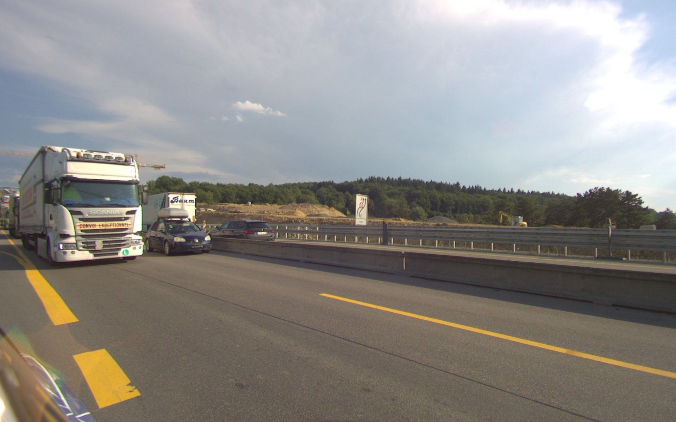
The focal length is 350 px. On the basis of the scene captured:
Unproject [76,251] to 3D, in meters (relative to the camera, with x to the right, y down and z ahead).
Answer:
(-8.03, 1.26, 11.01)

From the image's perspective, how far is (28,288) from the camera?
7616 millimetres

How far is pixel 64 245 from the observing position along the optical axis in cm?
1085

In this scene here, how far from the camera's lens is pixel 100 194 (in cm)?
1328

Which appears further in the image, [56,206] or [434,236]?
[434,236]

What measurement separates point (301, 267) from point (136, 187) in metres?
6.81

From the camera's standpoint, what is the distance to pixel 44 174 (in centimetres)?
1287

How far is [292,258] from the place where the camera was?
12.1 m

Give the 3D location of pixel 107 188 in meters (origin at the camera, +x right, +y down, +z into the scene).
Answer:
(-8.61, -0.79, 13.44)

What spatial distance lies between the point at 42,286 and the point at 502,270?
9.93 m

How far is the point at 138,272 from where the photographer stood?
9670 mm

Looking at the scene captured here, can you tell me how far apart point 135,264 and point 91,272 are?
1636 mm

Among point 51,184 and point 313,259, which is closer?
point 313,259

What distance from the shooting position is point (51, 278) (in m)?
9.01

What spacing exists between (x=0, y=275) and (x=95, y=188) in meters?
4.37

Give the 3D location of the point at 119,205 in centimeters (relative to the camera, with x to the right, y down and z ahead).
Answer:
(-727, -15, 1200)

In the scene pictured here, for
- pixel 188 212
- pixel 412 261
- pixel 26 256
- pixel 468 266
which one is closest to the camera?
pixel 468 266

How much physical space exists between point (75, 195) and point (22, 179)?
12203 mm

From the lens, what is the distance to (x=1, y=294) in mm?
7085

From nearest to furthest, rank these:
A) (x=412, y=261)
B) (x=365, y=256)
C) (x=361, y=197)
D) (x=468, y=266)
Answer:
(x=468, y=266), (x=412, y=261), (x=365, y=256), (x=361, y=197)

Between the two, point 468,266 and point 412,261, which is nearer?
point 468,266

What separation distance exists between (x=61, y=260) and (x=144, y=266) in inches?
93.8

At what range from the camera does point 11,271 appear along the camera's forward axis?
410 inches
